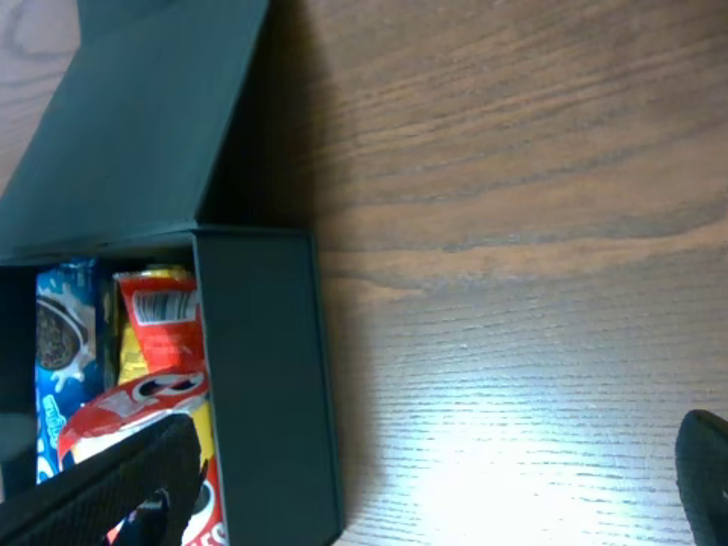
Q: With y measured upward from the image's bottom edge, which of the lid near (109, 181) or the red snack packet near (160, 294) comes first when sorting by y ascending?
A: the red snack packet
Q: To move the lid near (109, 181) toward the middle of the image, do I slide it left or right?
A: right
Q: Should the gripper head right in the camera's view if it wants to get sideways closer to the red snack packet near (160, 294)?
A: no
